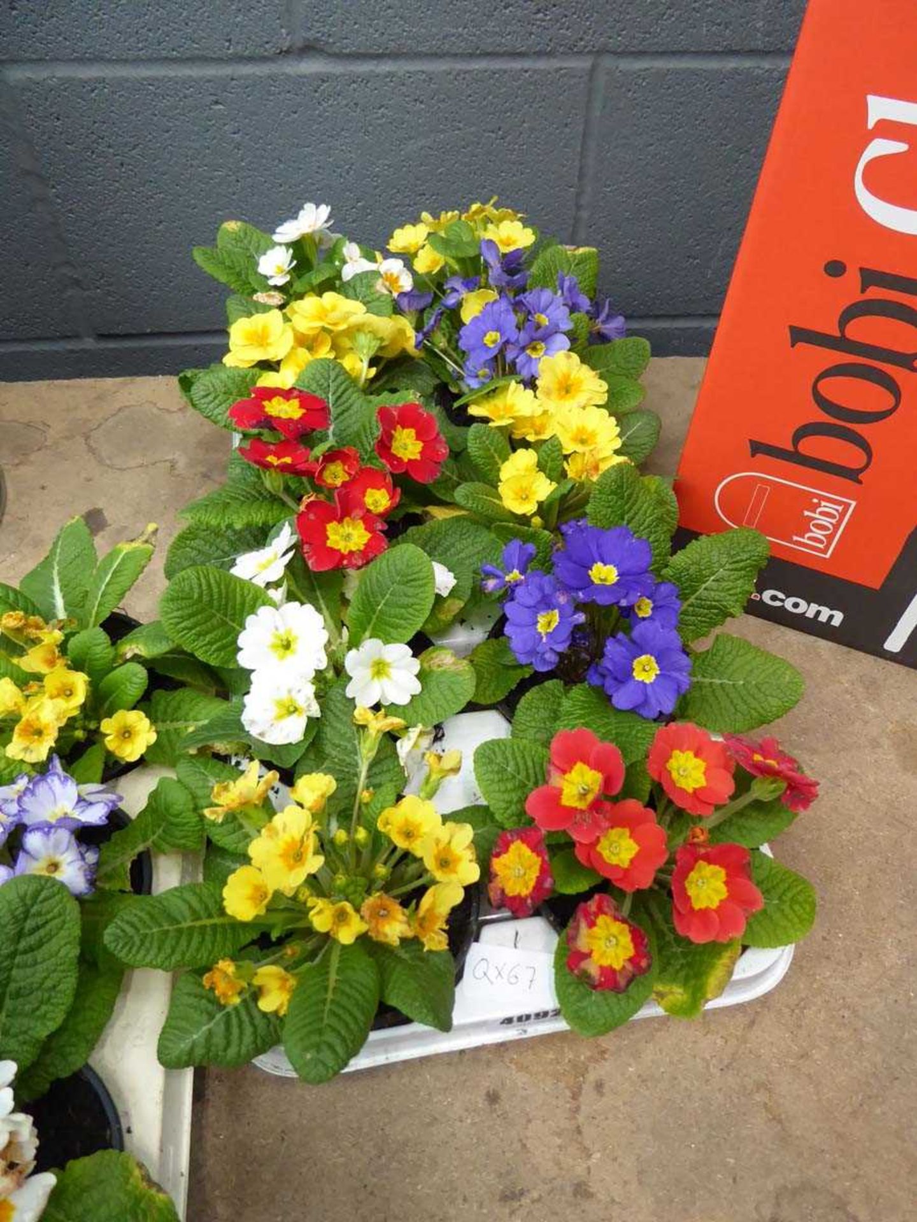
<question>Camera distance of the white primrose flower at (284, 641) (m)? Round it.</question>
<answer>0.62</answer>
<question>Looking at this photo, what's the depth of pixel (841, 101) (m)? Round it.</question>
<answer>0.57</answer>
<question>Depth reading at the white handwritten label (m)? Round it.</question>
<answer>0.60</answer>
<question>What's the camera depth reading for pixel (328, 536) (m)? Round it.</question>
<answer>0.65</answer>
